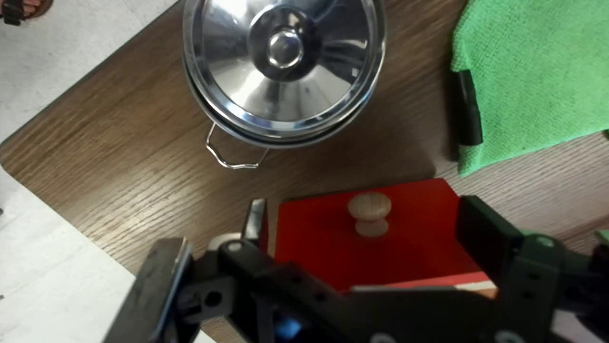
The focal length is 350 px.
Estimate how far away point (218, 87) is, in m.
0.190
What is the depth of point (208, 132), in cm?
22.9
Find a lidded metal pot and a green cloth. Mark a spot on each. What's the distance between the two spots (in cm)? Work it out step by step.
Lidded metal pot: at (286, 91), depth ≈ 19.4 cm
Green cloth: at (538, 85), depth ≈ 19.8 cm
Difference in the image plane ≈ 14.3 cm
Depth difference = 19.8 − 19.4 = 0.4 cm
Straight-line distance = √(difference in the image plane² + depth difference²) = √(14.3² + 0.4²) = 14.3 cm
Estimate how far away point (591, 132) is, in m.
0.211
